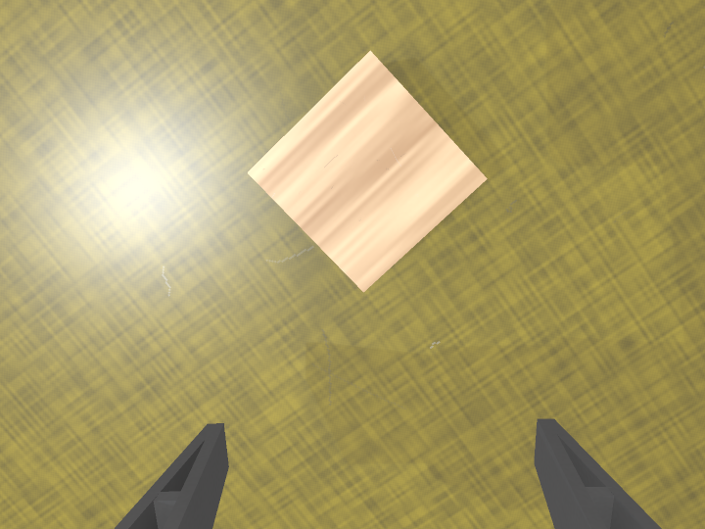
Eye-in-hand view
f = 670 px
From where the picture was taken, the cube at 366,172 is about 15 centimetres away.
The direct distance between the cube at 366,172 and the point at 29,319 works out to 11 centimetres.
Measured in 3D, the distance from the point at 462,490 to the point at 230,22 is 15 centimetres.
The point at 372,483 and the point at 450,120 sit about 11 centimetres from each other.
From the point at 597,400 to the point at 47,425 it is 16 centimetres.
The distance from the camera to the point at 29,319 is 20 centimetres.
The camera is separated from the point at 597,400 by 20 centimetres.
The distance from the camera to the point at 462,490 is 20 centimetres.
